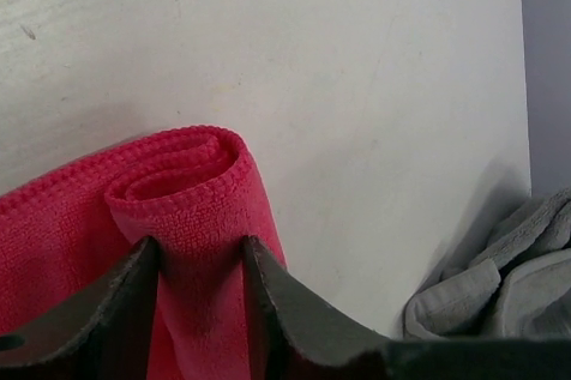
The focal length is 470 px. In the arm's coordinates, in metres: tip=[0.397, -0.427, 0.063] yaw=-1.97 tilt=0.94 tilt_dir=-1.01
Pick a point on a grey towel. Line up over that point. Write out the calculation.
Grey towel: at (520, 290)
Going straight down, the gripper lands at: (201, 240)
Gap right in the image ≈ 0.316 m
Gap up in the image ≈ -0.099 m
Image right, in the arm's axes = (cos(yaw), sin(yaw)) = (cos(-1.97), sin(-1.97)) = (-0.389, -0.921)
Image up, in the arm's axes = (-sin(yaw), cos(yaw)) = (0.921, -0.389)
Move = gap right × image right + gap up × image up = 0.316 × (-0.389, -0.921) + (-0.099) × (0.921, -0.389) = (-0.214, -0.253) m
Target = tip + move = (0.397, -0.427) + (-0.214, -0.253) = (0.183, -0.680) m
Distance to move = √((-0.214)² + (-0.253)²) = 0.331 m
Lined up before the move (within 0.02 m)? 0.331 ≥ 0.02, so no
